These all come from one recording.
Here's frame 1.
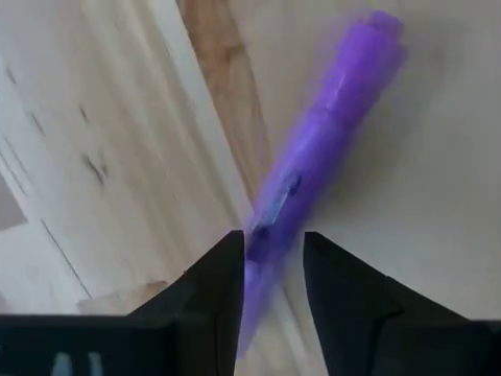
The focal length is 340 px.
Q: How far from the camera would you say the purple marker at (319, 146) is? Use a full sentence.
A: The purple marker at (319, 146) lies at roughly 104 millimetres from the camera.
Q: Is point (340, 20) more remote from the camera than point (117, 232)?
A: No
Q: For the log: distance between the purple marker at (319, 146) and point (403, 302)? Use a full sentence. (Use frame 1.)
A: The actual distance between the purple marker at (319, 146) and point (403, 302) is close to 53 millimetres.
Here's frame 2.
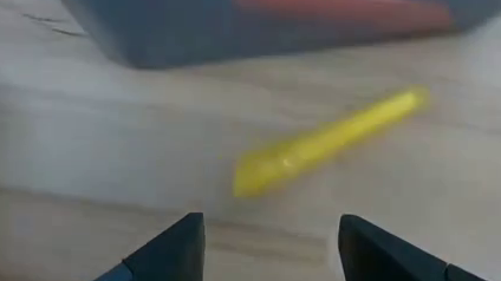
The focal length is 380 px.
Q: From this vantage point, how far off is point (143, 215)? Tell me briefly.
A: The depth of point (143, 215) is 141 millimetres.
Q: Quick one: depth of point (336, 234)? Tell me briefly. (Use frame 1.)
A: The camera's distance to point (336, 234) comes out to 121 millimetres.
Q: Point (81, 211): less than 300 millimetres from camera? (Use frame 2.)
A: Yes
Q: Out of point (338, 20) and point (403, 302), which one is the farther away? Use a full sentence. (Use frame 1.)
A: Of point (338, 20) and point (403, 302), the one farther from the camera is point (338, 20).
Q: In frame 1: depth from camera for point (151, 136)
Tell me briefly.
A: The depth at point (151, 136) is 118 millimetres.
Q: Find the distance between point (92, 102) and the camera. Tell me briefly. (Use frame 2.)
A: The depth of point (92, 102) is 148 millimetres.
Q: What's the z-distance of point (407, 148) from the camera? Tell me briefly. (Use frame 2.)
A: Along the camera's viewing axis, point (407, 148) is 160 millimetres out.
